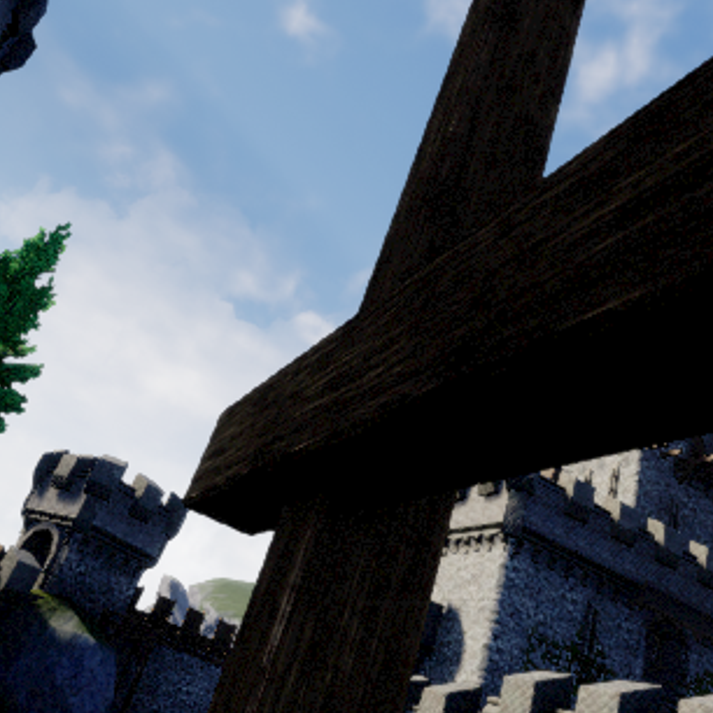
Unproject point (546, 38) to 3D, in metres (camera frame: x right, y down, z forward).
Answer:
(0.68, -1.15, 2.58)

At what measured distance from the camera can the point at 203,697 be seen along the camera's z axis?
42787mm

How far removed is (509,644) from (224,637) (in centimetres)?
1796

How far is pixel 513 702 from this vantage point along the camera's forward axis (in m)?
20.7

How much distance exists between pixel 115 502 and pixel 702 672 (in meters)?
31.1

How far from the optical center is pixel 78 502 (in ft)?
129

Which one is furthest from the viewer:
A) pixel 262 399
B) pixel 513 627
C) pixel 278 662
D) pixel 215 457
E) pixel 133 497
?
pixel 133 497

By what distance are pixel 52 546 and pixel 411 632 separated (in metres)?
41.0

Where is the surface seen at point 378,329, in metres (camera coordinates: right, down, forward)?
(0.04, -0.06, 1.45)

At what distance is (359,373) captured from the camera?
1426 mm

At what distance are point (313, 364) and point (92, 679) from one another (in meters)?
38.0

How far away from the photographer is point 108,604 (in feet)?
131

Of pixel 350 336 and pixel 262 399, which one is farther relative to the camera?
pixel 262 399

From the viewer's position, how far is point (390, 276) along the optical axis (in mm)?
2106

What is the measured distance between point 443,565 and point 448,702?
17.4 m

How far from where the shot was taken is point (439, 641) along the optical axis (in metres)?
38.0

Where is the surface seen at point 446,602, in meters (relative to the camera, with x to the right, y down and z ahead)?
(4.47, 12.14, 39.02)

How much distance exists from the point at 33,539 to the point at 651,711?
108ft

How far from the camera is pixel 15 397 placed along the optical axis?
1959 cm

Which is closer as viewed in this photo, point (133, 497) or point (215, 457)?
point (215, 457)

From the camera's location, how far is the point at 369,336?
4.86 ft

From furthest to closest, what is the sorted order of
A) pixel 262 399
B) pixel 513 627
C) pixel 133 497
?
pixel 133 497
pixel 513 627
pixel 262 399
